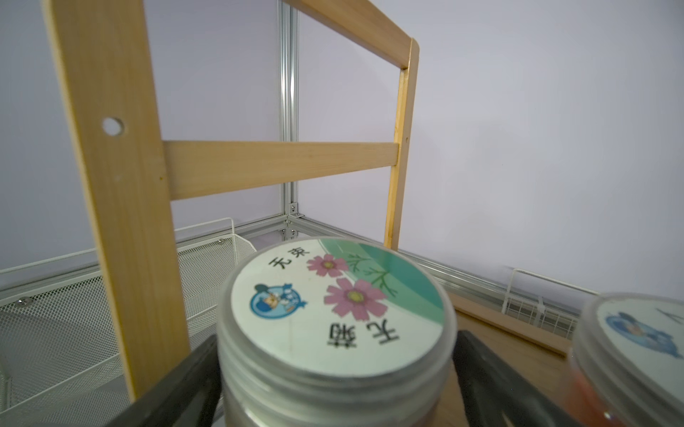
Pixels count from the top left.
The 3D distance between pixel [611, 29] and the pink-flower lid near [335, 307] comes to 0.411 m.
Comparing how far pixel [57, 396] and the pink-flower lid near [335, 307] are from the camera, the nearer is the pink-flower lid near [335, 307].
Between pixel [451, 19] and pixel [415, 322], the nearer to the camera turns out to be pixel [415, 322].
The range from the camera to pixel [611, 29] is 0.261 m.
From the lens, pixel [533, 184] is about 0.327 m away.
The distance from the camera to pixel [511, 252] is 0.358 m.
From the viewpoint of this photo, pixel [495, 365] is 0.073 m away.
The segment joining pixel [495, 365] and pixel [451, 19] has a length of 0.428 m.
